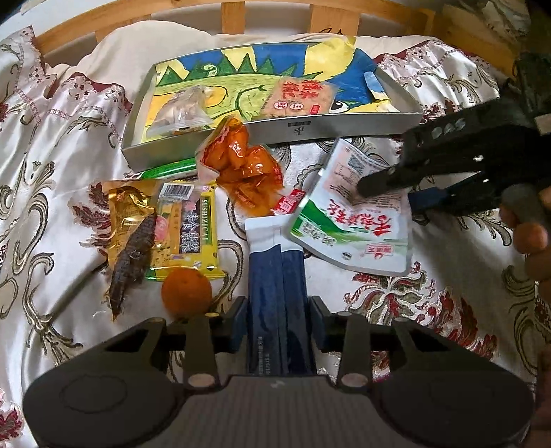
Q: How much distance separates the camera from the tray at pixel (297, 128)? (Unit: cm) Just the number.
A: 25.6
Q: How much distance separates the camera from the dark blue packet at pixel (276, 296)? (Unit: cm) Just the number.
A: 14.4
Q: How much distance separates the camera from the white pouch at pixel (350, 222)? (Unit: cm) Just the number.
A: 19.8
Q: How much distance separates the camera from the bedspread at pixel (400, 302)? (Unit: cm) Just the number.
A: 16.7
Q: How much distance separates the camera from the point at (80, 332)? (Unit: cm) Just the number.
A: 13.0
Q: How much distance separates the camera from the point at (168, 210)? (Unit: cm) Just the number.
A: 20.3
